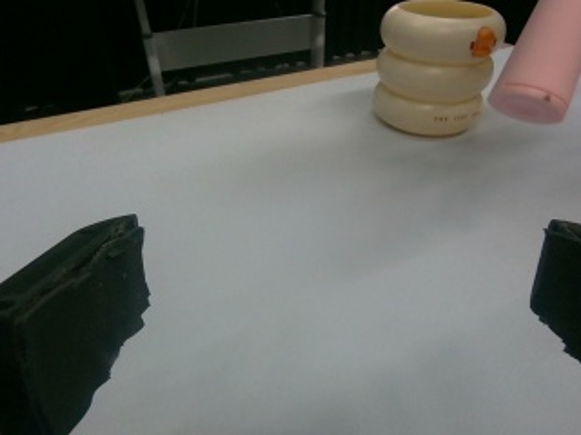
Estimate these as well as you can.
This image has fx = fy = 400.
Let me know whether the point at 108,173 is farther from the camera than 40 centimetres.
no
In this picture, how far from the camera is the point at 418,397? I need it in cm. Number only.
16.8
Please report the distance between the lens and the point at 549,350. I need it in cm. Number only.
18.4
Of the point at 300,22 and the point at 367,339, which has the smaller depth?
point at 367,339
